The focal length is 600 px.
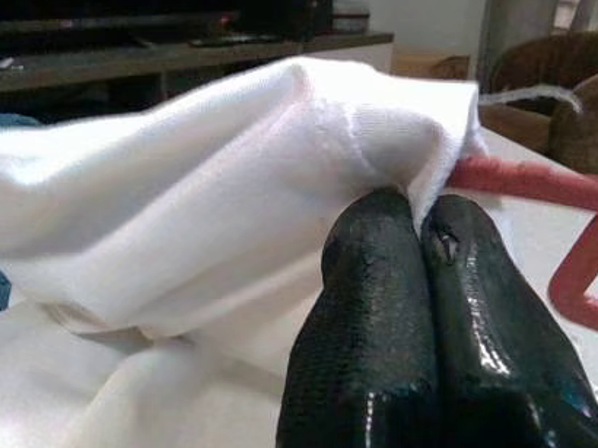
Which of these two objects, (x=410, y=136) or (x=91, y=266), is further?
(x=91, y=266)

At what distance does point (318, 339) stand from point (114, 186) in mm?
75

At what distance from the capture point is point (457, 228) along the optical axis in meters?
0.076

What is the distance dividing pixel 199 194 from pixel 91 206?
31mm

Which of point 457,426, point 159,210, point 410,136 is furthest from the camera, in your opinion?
point 159,210

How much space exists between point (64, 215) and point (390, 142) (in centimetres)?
8.0

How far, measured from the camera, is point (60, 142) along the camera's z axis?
13.3cm

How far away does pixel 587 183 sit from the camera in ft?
0.275

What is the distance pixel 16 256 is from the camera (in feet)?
0.490

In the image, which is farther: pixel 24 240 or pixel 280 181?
pixel 24 240

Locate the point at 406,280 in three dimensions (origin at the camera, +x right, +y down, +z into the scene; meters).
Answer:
(0.012, 0.007, 0.068)

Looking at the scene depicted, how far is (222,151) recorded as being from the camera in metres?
0.109

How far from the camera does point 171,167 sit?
0.383 feet

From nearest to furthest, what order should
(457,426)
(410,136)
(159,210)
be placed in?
(457,426), (410,136), (159,210)

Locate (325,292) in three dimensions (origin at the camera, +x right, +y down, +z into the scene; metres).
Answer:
(0.003, 0.008, 0.070)

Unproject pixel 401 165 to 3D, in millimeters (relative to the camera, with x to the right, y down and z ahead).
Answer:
(16, -9, 88)

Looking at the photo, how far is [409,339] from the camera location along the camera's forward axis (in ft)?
0.201

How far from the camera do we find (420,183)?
85mm

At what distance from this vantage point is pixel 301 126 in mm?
95

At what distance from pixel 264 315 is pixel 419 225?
6.0 centimetres

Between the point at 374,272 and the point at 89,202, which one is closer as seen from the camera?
the point at 374,272

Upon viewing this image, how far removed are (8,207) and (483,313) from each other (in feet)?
0.377

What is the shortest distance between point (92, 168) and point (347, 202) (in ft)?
0.189
